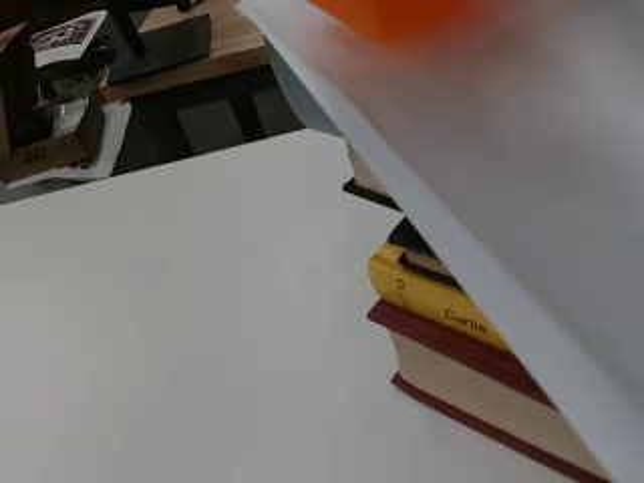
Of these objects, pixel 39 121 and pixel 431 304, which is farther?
pixel 39 121

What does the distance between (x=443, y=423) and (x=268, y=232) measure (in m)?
0.175

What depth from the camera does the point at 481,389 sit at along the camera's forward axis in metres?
0.235

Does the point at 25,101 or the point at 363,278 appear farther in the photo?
the point at 25,101

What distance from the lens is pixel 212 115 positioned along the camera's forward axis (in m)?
1.874

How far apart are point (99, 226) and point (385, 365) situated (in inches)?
10.15

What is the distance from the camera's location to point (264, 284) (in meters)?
0.350

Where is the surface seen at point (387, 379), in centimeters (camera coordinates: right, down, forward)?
(2.9, 6.3, 28.0)

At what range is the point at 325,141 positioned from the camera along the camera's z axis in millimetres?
448

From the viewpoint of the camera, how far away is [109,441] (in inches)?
11.66

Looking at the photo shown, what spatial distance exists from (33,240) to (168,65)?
0.579 m

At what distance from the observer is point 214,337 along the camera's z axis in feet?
1.081

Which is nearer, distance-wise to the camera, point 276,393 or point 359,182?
point 359,182

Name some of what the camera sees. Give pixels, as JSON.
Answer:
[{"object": "block", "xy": [403, 13]}]

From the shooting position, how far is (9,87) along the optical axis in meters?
1.235

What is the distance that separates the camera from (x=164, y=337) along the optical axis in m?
0.340

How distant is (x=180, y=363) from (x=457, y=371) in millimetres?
153

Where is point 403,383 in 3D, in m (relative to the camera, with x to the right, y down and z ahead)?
(0.035, 0.063, 0.273)
